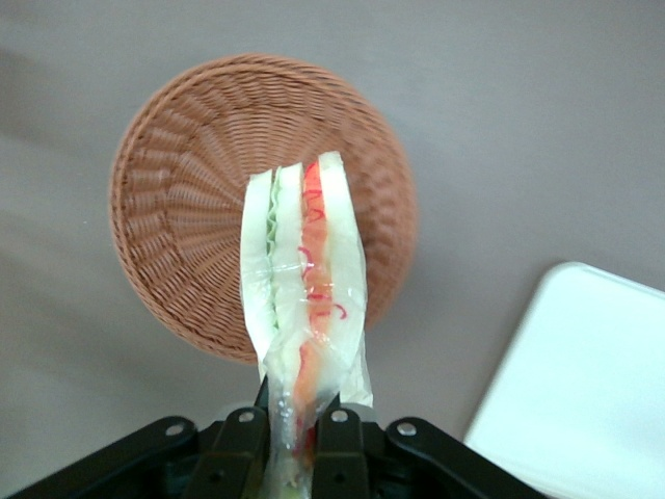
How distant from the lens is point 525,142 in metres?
0.400

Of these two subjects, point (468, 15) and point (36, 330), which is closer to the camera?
point (468, 15)

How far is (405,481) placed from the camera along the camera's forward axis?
105mm

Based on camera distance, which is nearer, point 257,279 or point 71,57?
point 257,279

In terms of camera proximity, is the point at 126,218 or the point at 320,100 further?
the point at 126,218

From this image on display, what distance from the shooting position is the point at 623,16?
14.63 inches

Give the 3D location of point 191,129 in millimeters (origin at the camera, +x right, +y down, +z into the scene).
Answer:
(-143, -125, 399)

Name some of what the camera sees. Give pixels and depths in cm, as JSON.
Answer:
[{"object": "bare bowl", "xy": [186, 198], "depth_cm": 42.4}]

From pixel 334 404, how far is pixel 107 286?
0.424 metres

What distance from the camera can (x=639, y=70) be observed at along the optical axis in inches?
14.97

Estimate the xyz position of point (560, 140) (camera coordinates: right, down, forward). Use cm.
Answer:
(22.4, -11.3, 39.8)

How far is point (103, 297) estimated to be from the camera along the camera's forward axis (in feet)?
1.519

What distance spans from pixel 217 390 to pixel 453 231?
329mm

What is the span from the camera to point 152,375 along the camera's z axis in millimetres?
481

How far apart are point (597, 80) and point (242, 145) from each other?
0.351m

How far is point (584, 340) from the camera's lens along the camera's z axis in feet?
1.436

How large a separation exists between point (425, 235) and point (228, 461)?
36.2 cm

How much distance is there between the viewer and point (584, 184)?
40.5 centimetres
